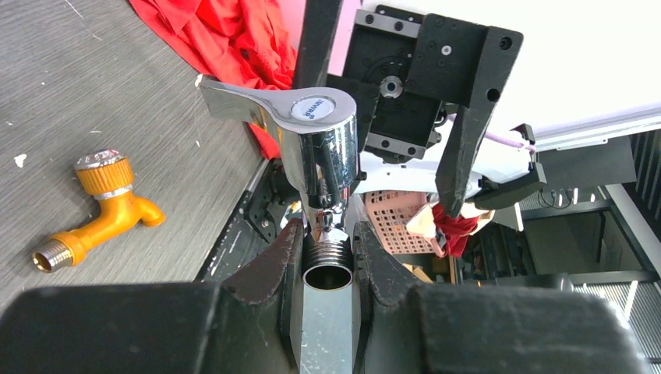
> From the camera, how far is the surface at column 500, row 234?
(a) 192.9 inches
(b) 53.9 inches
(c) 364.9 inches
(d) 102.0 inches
a
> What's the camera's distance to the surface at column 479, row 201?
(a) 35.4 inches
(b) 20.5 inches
b
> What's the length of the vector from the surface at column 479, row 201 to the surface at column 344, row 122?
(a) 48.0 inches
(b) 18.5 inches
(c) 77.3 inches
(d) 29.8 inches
b
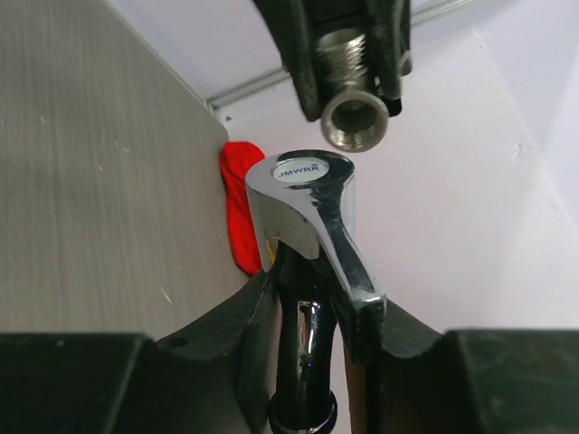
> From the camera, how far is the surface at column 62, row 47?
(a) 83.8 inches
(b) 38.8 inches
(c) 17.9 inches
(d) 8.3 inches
c
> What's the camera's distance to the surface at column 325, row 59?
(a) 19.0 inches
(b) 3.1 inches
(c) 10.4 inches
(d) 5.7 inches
d
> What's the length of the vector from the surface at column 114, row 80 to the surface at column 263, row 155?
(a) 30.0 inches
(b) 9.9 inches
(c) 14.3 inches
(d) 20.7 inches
c
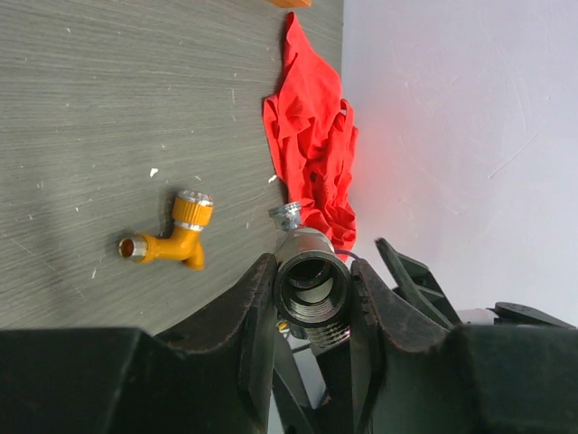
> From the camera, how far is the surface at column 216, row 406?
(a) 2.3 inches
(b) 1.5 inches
a
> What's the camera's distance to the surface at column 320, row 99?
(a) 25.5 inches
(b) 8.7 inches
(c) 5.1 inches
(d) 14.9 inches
a
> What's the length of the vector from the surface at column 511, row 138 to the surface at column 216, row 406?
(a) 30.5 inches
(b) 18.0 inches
a
